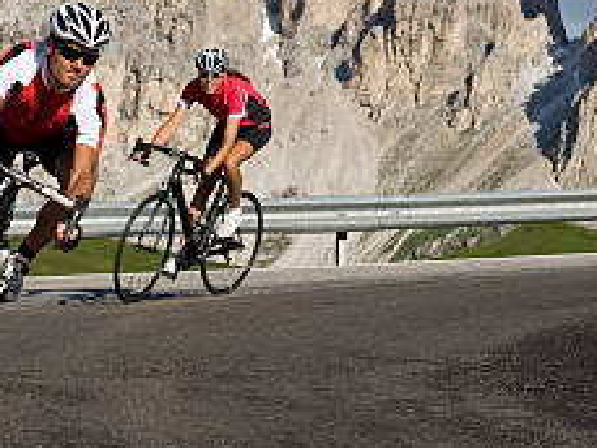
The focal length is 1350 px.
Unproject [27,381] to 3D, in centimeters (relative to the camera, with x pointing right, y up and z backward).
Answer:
(-138, -80, -694)

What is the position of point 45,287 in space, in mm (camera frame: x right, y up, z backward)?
(-2659, -664, -14304)

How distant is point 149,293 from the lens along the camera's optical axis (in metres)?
13.2

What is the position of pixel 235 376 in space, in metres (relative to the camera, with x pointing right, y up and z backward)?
(-0.33, -0.79, -7.14)

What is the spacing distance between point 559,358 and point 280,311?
10.2 ft

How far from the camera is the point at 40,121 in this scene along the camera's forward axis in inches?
289

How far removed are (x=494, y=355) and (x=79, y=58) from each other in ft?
9.60

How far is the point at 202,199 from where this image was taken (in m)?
13.0

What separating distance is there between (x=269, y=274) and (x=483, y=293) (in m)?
4.01

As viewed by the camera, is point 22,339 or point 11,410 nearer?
point 11,410

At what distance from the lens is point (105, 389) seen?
6.67 metres

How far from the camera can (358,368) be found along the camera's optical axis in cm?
743

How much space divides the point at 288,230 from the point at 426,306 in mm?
7921

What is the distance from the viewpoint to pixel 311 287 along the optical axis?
43.5 feet

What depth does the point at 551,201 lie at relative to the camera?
1964 centimetres

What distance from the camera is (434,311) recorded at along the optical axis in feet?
33.6

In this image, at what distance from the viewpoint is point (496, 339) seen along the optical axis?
854 cm

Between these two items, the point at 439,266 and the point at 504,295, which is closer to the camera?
the point at 504,295

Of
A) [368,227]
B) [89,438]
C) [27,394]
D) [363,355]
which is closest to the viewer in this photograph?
[89,438]

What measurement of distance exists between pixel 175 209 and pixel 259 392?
6539 millimetres

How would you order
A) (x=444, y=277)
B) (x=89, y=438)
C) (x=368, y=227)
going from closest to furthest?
(x=89, y=438), (x=444, y=277), (x=368, y=227)

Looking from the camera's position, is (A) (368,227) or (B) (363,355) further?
(A) (368,227)

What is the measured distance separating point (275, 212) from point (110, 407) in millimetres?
11643
